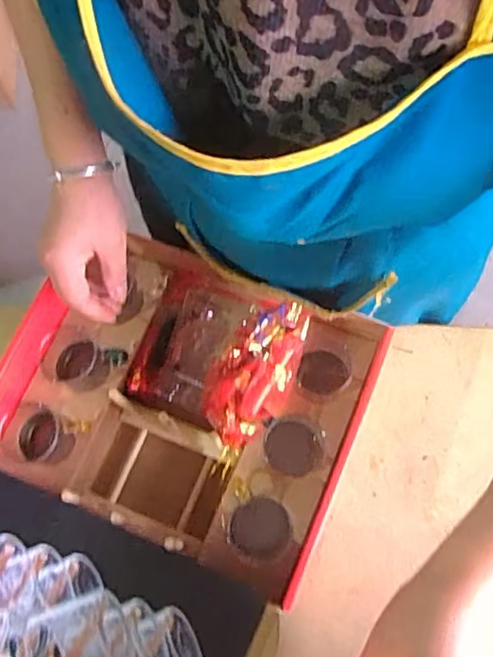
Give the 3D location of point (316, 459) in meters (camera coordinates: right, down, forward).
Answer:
(0.070, 0.131, 0.567)

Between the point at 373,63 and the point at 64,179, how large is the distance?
32.6 centimetres

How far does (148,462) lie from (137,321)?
15.3 centimetres

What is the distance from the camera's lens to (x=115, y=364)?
2.004 ft

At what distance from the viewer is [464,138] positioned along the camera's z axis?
267mm

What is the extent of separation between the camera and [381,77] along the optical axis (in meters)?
0.24

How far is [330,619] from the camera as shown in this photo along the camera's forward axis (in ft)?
1.84

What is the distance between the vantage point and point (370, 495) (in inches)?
24.14

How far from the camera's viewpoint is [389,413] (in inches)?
25.25

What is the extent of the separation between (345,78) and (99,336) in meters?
0.43

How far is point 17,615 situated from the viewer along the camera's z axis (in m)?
0.47

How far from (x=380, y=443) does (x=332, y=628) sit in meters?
0.20

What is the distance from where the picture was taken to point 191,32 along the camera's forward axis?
26.3 centimetres

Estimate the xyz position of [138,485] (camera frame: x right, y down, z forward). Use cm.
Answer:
(-11.6, 17.2, 62.1)

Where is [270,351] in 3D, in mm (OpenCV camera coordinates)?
(24, 24, 558)

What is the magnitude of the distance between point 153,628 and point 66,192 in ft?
1.20

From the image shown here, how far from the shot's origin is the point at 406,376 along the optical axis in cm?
65.7

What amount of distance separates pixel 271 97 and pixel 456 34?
0.07m
